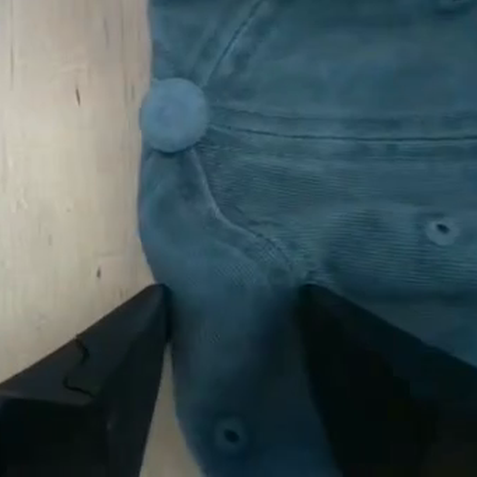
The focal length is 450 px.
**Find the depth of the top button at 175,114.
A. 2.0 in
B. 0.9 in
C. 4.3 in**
C. 4.3 in

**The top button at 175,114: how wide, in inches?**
0.6 in

